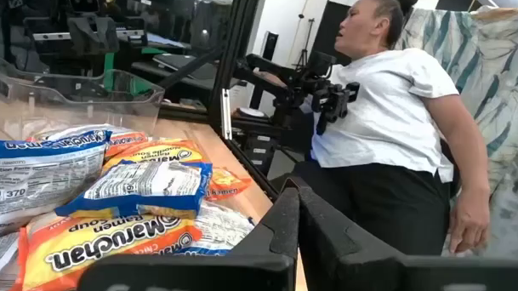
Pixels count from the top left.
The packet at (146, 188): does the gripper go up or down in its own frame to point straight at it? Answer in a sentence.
It's down.
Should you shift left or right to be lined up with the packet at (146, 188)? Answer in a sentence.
It's left for the packet at (146, 188).
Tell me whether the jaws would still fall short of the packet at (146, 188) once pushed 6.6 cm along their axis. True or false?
true
